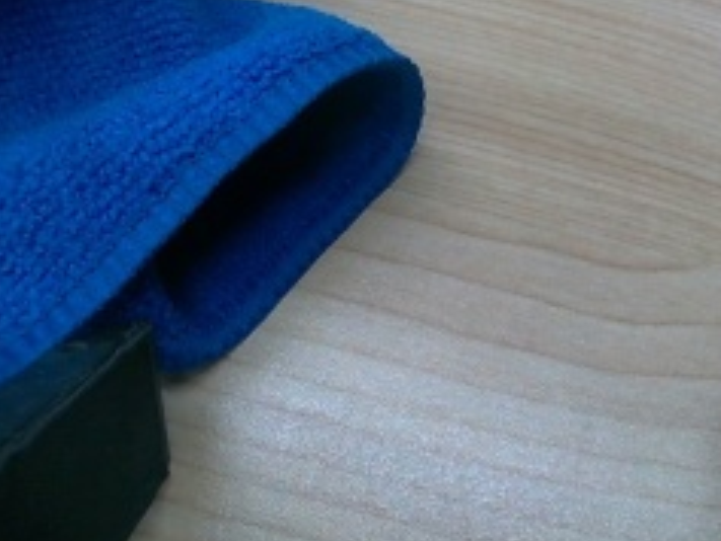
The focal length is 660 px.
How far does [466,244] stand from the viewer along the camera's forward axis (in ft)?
0.369

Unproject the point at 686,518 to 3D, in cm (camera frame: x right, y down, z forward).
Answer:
(4.6, 3.5, 8.8)

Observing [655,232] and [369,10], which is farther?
[369,10]

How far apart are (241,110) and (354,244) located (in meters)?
0.032

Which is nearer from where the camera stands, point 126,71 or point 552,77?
point 126,71

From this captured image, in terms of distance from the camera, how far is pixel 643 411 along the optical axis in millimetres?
96

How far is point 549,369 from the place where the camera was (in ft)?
0.330

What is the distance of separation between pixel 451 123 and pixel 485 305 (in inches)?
1.52

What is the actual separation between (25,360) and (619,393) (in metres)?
0.081

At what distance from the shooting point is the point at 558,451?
94mm

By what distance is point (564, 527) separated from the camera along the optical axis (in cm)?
8.9

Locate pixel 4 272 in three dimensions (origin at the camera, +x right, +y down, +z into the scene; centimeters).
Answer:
(-4.5, 0.0, 8.8)

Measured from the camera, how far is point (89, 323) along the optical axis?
8.3 cm

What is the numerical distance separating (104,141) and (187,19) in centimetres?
2.5

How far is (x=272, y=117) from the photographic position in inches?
3.64

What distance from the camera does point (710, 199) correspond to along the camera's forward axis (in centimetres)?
11.3

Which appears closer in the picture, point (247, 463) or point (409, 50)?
point (247, 463)

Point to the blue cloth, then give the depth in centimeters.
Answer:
(10, 150), 9.4 centimeters
